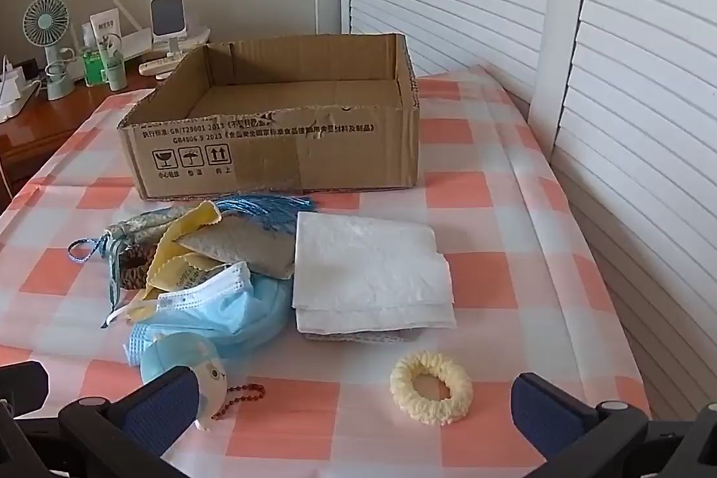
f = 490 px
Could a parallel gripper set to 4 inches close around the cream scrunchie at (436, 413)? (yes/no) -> Yes
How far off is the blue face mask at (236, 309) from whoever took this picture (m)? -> ~0.275 metres
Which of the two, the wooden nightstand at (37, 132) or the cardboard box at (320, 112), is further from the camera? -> The wooden nightstand
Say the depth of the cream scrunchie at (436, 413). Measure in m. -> ~0.246 metres
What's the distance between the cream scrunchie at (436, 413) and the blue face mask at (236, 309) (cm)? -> ~12.6 centimetres
